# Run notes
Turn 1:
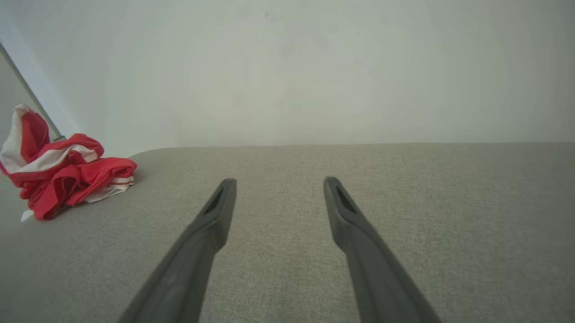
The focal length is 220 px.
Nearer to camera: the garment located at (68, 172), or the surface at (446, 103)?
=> garment located at (68, 172)
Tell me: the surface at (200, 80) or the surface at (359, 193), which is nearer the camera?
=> surface at (359, 193)
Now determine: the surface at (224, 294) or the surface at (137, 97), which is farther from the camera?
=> surface at (137, 97)
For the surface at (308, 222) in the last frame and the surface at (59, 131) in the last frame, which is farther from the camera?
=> surface at (59, 131) in the last frame
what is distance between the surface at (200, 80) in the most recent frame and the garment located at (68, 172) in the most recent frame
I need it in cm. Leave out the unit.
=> 37.2
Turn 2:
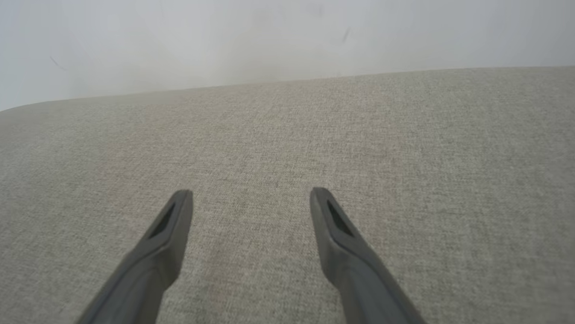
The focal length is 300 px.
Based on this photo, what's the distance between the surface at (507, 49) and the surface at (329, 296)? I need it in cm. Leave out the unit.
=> 40.6
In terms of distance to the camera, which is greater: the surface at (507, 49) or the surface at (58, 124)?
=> surface at (507, 49)
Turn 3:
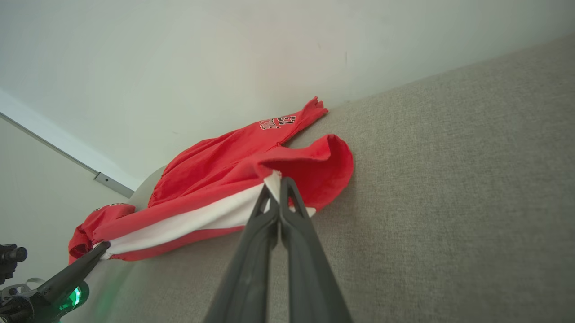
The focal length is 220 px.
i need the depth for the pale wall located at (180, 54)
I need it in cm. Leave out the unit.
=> 44.7
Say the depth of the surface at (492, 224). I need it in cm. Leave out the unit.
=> 9.2
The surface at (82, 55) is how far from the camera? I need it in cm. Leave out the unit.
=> 49.6
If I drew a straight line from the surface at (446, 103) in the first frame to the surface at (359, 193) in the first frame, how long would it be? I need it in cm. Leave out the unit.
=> 33.0
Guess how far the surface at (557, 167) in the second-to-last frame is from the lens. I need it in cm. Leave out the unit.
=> 14.2
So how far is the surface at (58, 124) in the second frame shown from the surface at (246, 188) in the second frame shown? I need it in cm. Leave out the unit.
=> 25.8
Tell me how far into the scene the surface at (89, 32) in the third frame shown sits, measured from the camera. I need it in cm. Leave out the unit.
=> 44.2
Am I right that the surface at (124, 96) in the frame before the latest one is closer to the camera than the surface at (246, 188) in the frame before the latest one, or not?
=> no
